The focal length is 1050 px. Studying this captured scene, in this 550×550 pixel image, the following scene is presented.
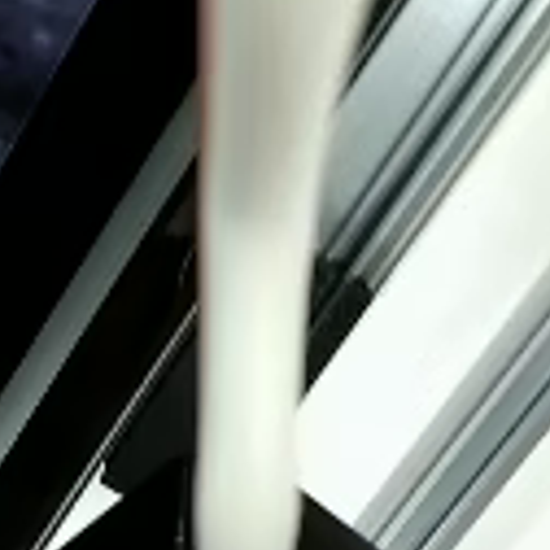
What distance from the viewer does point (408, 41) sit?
1.068 ft

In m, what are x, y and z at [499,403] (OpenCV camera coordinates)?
(0.072, 0.041, 0.341)

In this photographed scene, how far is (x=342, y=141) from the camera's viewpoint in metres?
0.33

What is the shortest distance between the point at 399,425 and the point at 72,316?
0.11m

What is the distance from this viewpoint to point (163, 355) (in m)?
0.35

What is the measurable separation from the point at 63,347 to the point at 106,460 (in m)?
0.04

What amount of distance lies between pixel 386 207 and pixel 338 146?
0.96 inches

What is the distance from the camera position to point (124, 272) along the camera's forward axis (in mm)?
344

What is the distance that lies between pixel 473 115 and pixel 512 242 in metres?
0.04

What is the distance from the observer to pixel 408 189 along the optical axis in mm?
332

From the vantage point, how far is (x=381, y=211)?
0.33 m

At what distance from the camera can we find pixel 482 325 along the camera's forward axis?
33.5 centimetres

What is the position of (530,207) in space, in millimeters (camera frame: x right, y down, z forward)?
(77, -20, 327)

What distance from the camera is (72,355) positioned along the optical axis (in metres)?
0.35

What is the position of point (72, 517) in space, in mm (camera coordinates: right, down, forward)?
(-72, 86, 362)

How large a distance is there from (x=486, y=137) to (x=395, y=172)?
29 millimetres

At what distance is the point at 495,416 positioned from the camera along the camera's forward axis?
1.121 ft
